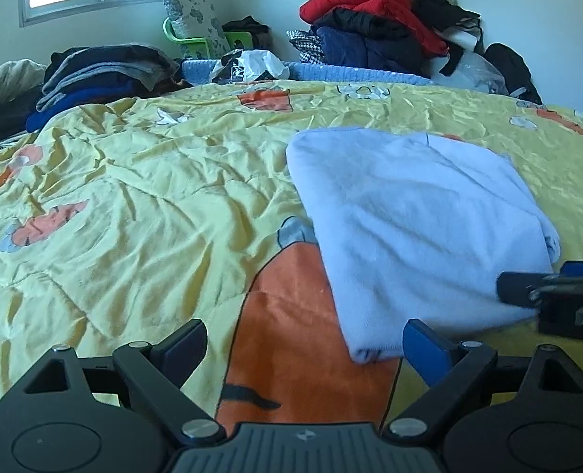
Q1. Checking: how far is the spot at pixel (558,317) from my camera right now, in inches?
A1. 4.6 in or so.

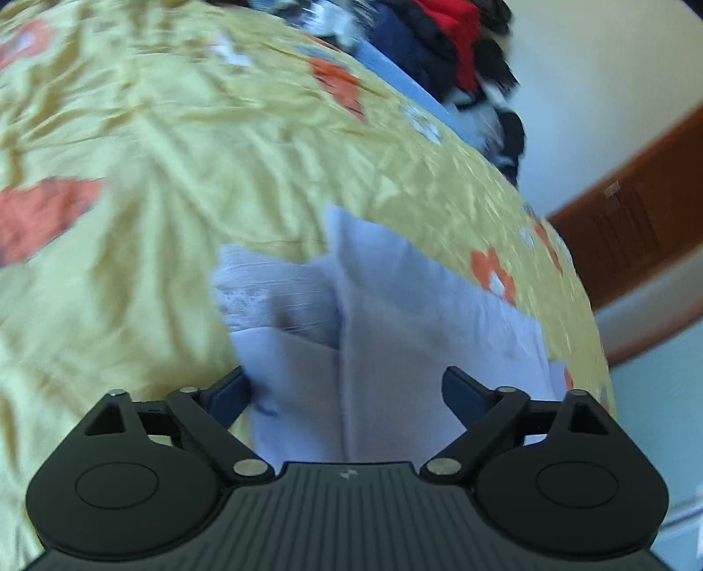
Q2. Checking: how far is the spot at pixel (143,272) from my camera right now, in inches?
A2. 5.3 in or so.

